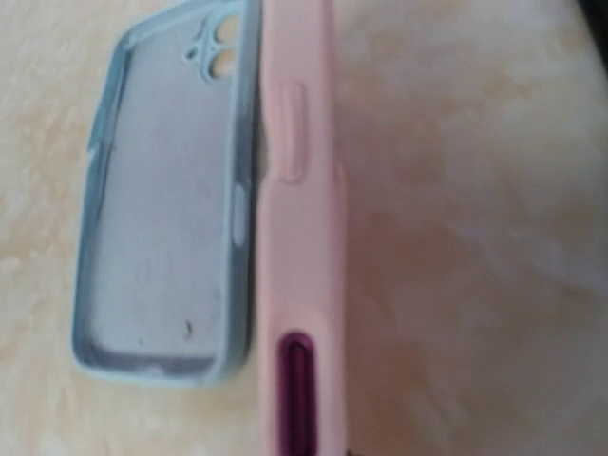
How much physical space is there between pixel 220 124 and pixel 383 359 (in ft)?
0.327

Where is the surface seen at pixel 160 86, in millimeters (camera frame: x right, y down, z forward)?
(-58, -59, 194)

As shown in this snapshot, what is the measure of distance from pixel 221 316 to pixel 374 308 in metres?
0.048

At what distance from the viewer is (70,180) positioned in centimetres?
21.2

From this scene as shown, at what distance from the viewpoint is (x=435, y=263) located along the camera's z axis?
0.131 m

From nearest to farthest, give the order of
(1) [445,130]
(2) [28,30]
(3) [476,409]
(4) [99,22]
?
(3) [476,409]
(1) [445,130]
(4) [99,22]
(2) [28,30]

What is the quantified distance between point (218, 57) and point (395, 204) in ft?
0.314

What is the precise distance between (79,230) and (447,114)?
0.156 metres

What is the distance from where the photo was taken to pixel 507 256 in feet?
0.403

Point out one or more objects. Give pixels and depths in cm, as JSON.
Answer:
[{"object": "case", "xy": [161, 209], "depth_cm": 17.5}]

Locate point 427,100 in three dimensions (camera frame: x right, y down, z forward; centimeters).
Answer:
(4.0, -3.9, 14.4)

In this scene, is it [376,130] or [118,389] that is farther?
[118,389]

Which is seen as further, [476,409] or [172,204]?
[172,204]

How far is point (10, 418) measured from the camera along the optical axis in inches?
7.64

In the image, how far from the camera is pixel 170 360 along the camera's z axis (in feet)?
0.526

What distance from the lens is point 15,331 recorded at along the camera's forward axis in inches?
8.09

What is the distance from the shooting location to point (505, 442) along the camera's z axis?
0.111 meters

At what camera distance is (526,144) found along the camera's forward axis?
0.418ft
